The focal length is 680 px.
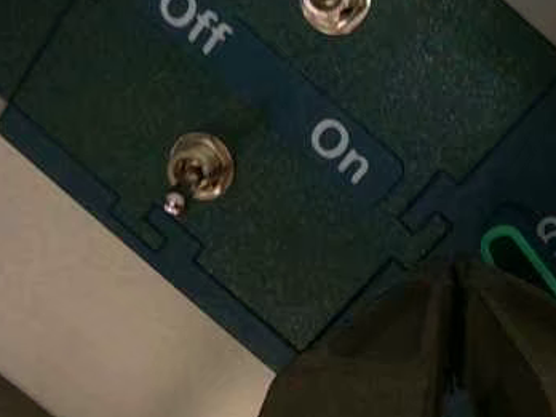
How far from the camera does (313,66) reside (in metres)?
0.15

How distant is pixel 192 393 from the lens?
11.87 inches

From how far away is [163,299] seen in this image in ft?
0.96

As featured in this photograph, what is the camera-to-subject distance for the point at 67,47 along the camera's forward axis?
175 mm

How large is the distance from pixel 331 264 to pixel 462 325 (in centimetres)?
5.0

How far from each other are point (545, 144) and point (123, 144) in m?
0.10

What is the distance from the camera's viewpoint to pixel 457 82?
145 mm

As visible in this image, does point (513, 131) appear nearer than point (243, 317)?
Yes

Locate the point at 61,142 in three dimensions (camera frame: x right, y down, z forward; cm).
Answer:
(-5.3, -1.7, 18.4)

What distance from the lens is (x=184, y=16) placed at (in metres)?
0.16

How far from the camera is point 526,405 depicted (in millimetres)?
81

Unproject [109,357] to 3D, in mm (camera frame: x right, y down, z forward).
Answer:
(-69, 62, 309)

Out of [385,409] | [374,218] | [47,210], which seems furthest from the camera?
[47,210]

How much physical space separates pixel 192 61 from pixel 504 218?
8.2 centimetres

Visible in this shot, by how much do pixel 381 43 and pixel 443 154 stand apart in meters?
0.03

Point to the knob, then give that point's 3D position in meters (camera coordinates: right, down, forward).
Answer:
[513, 253], at (0.054, 0.010, 0.150)

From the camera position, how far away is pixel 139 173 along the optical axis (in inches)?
7.03

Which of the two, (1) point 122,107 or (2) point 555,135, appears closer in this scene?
(2) point 555,135
